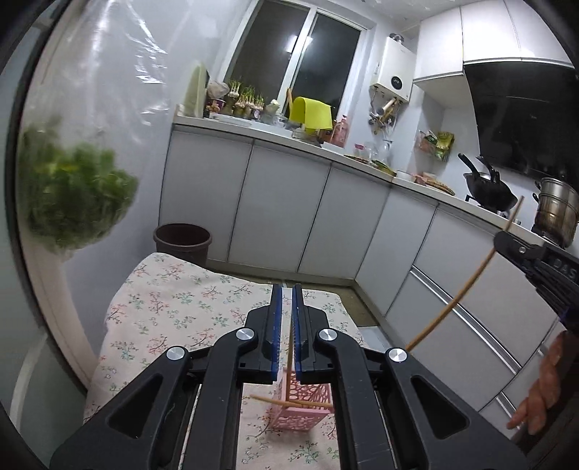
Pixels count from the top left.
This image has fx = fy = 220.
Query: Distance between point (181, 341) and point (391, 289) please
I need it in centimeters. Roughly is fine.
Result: 101 cm or so.
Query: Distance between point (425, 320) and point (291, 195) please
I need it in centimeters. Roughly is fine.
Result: 87 cm or so.
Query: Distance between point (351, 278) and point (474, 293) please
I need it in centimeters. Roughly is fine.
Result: 85 cm or so.
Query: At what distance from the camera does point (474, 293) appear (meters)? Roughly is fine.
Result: 0.59 m.
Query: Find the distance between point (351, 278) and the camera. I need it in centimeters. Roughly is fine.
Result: Point (351, 278) sits about 139 cm away.
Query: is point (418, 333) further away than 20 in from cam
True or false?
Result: True.
